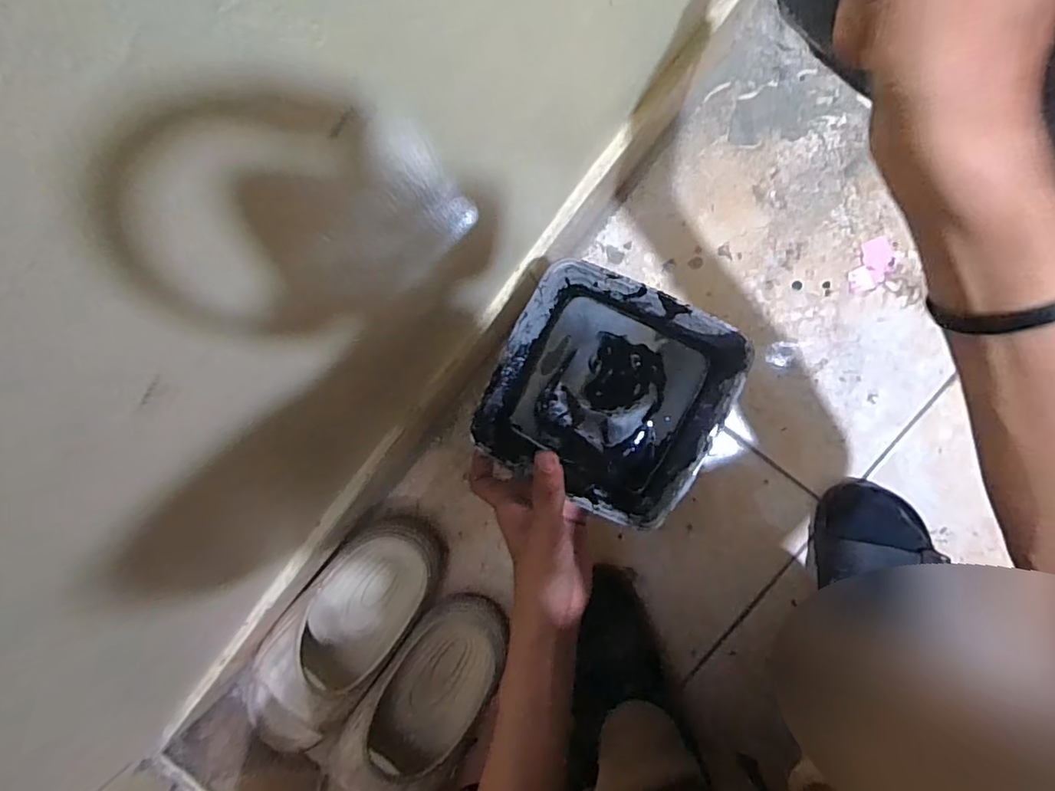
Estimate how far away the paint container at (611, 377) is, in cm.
43.9
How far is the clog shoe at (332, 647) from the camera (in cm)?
60.2
